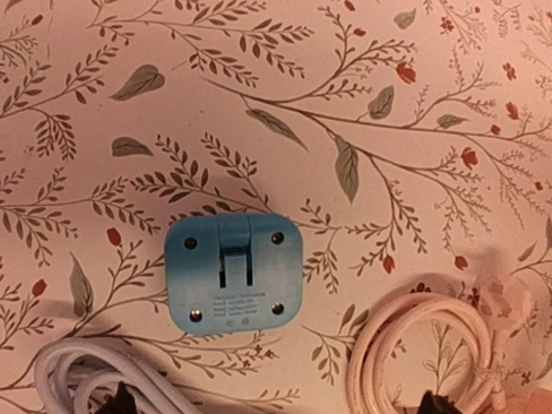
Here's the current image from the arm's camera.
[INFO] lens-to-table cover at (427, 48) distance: 26 centimeters
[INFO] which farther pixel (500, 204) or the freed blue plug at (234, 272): pixel (500, 204)
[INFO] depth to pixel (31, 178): 18 centimeters
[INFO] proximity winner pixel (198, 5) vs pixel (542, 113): pixel (198, 5)
